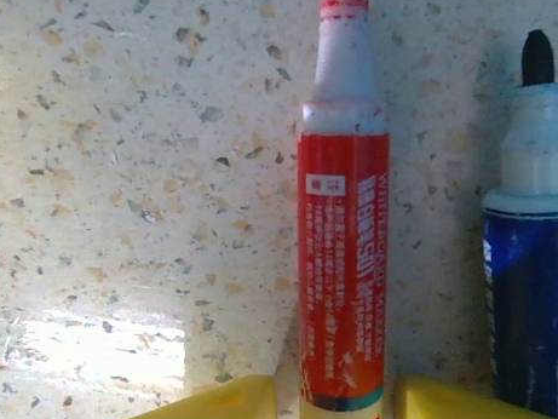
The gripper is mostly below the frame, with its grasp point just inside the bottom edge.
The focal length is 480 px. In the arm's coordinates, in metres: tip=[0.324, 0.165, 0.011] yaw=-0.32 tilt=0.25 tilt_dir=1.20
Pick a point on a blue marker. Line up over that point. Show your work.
Blue marker: at (547, 218)
Going straight down, the gripper lands at: (334, 398)
Offset right in the image ≈ 0.030 m
Offset up in the image ≈ 0.039 m
Image right, in the arm's axes = (cos(yaw), sin(yaw)) = (cos(-0.32), sin(-0.32)) = (0.949, -0.315)
Image up, in the arm's axes = (-sin(yaw), cos(yaw)) = (0.315, 0.949)
Move = offset right * image right + offset up * image up = 0.030 * (0.949, -0.315) + 0.039 * (0.315, 0.949) = (0.041, 0.028) m
New position = tip + move = (0.324, 0.165) + (0.041, 0.028) = (0.365, 0.193) m
Length of the move = sqrt(0.041^2 + 0.028^2) = 0.050 m
Lined up already (within 0.02 m)? 0.050 >= 0.02, so no
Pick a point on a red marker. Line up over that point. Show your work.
Red marker: at (343, 138)
Going straight down, the gripper lands at: (334, 398)
Offset right in the image ≈ 0.002 m
Offset up in the image ≈ 0.050 m
Image right, in the arm's axes = (cos(yaw), sin(yaw)) = (cos(-0.32), sin(-0.32)) = (0.949, -0.315)
Image up, in the arm's axes = (-sin(yaw), cos(yaw)) = (0.315, 0.949)
Move = offset right * image right + offset up * image up = 0.002 * (0.949, -0.315) + 0.050 * (0.315, 0.949) = (0.018, 0.047) m
New position = tip + move = (0.324, 0.165) + (0.018, 0.047) = (0.342, 0.212) m
Length of the move = sqrt(0.018^2 + 0.047^2) = 0.050 m
Lined up already (within 0.02 m)? 0.050 >= 0.02, so no
